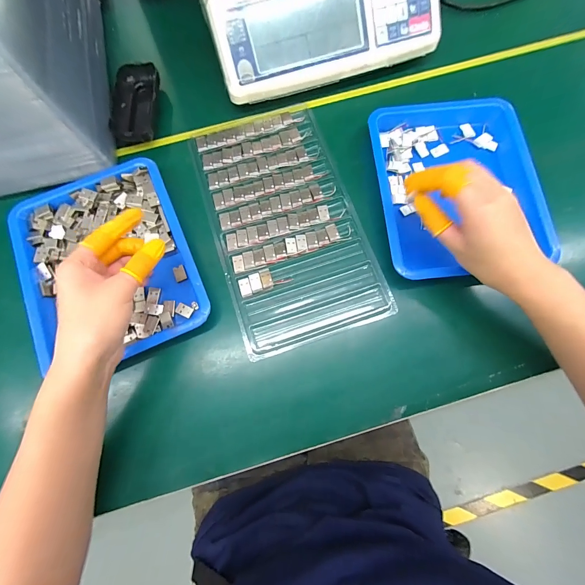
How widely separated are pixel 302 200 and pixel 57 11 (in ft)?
1.052

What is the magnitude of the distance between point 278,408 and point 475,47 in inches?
25.36

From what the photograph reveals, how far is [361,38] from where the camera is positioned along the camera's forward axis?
0.365 m

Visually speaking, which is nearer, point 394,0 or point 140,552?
point 394,0

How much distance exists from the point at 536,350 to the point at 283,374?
26.2 cm

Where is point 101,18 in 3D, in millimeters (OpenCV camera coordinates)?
(-267, -383, 420)

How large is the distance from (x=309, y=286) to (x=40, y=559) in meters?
0.315

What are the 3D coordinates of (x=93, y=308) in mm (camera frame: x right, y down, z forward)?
(-151, 12, 228)

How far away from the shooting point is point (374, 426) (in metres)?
0.294

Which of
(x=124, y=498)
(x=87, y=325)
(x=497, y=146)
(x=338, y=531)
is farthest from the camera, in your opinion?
(x=497, y=146)

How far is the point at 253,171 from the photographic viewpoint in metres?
0.365

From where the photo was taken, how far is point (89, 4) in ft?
1.307

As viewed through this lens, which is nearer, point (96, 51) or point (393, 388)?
point (393, 388)

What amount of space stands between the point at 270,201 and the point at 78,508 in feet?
1.119

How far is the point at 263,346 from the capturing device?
31.5 cm

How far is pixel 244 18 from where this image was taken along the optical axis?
0.340 m

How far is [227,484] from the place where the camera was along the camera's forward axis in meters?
0.421

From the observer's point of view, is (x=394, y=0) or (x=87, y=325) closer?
(x=87, y=325)

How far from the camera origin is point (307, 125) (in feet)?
1.249

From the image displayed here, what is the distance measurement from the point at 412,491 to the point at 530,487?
2.925 ft

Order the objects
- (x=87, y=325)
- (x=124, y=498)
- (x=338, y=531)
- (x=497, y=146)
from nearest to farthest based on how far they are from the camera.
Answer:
(x=87, y=325) → (x=124, y=498) → (x=338, y=531) → (x=497, y=146)

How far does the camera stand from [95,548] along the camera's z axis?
724 mm

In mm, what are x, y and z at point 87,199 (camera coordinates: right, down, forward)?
(-234, -106, 342)
